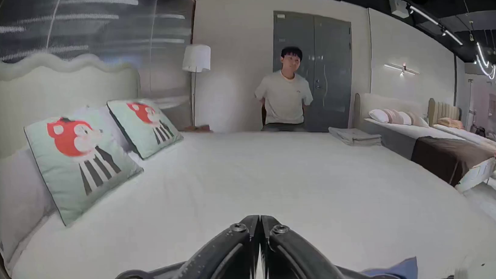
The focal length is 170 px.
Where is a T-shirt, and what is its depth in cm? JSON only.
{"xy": [285, 94], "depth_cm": 142.0}
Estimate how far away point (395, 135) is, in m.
1.821
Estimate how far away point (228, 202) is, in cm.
46.4
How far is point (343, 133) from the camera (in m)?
1.181
